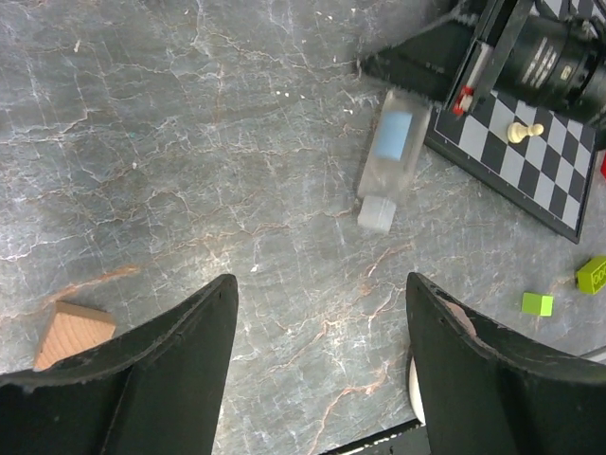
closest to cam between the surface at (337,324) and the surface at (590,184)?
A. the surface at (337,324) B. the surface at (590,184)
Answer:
A
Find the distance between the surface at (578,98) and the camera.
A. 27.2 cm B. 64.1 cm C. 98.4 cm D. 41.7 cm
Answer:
A
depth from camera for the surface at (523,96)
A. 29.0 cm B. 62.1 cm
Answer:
A
